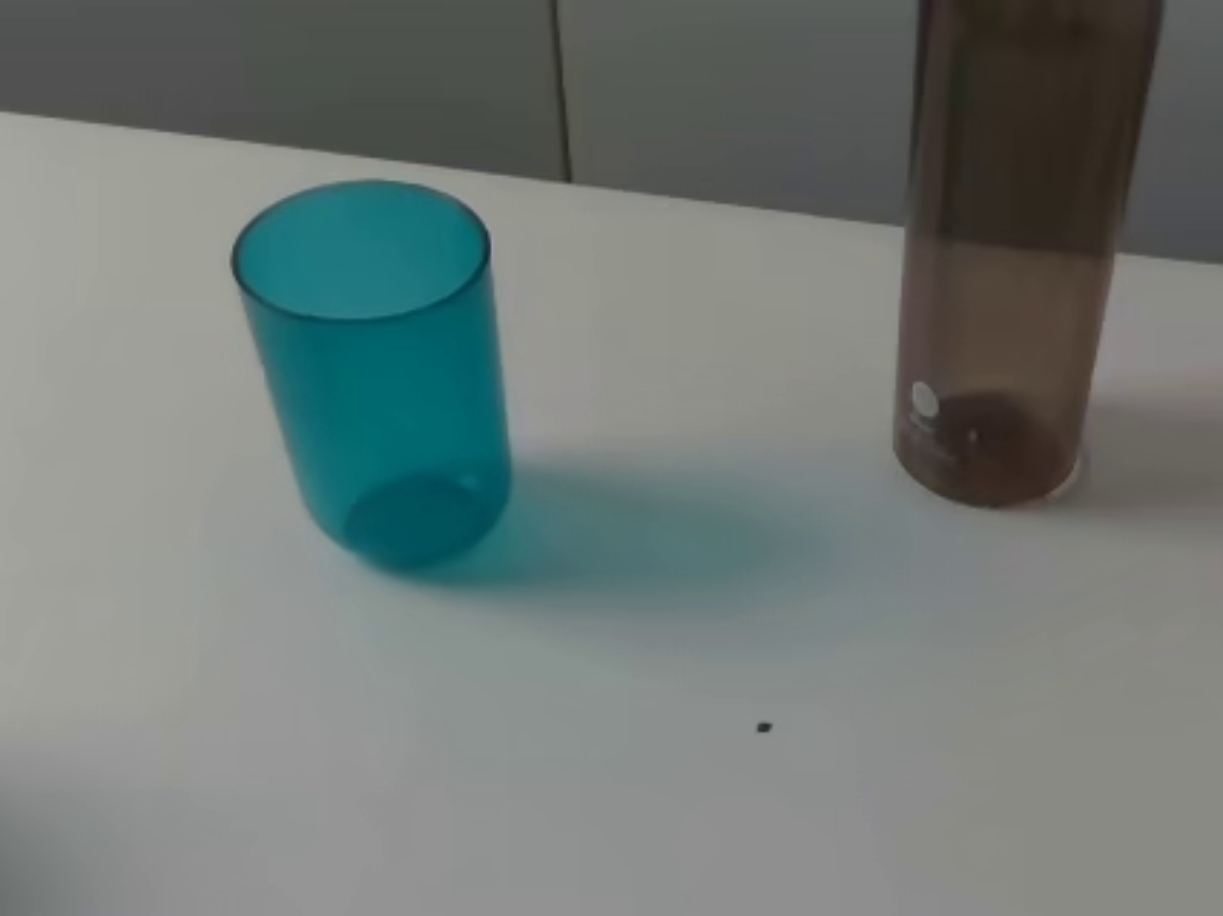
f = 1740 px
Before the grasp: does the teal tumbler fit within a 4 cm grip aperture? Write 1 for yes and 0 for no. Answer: 0
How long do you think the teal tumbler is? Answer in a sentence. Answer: From one end to the other, the teal tumbler is roughly 11.5 cm.
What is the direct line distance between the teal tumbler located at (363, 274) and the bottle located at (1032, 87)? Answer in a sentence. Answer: Measured in 3D, the distance from the teal tumbler located at (363, 274) to the bottle located at (1032, 87) is 21.7 cm.
